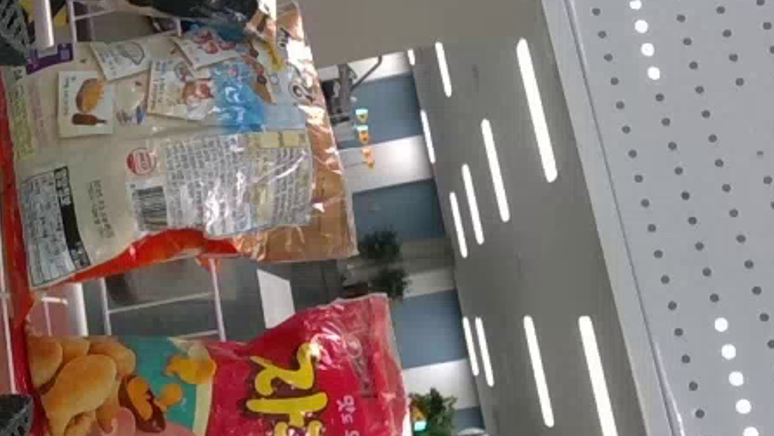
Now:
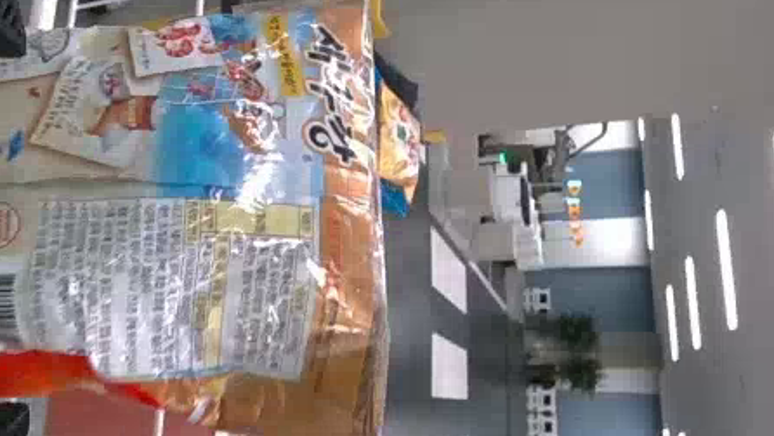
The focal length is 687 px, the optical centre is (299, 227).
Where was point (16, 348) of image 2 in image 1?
[159, 230]
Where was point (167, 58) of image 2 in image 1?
[207, 55]
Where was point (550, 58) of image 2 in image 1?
[340, 4]
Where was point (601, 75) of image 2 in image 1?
[382, 15]
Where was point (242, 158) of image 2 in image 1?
[263, 108]
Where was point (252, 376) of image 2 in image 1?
[282, 227]
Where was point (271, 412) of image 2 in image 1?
[296, 244]
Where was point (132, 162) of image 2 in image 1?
[207, 117]
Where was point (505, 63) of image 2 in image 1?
[303, 11]
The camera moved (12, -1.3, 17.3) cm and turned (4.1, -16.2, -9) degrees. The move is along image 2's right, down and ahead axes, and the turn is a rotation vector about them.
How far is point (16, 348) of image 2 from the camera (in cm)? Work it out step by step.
Same point in image 1: (159, 230)
Lens distortion: small
Corrected for the turn = (159, 230) rotated by (-4.1, 16.2, 9) degrees = (352, 272)
Parallax in x = 352 - 16 = 336 px
Pixels from centre = 352 - 299 = 53 px
Depth = (focal length * move right - pixels from centre * move ahead) / parallax = (687 * 12 - 53 * 17.3) / 336 = (8244 - 916.9) / 336 = 7327.1 / 336 = 21.8 cm
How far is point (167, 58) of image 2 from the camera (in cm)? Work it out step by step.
Same point in image 1: (207, 55)
Lens distortion: small
Corrected for the turn = (207, 55) rotated by (-4.1, 16.2, 9) degrees = (426, 109)
Parallax in x = 426 - 167 = 259 px
Pixels from centre = 426 - 299 = 127 px
Depth = (focal length * move right - pixels from centre * move ahead) / parallax = (687 * 12 - 127 * 17.3) / 259 = (8244 - 2197.1) / 259 = 6046.9 / 259 = 23.3 cm
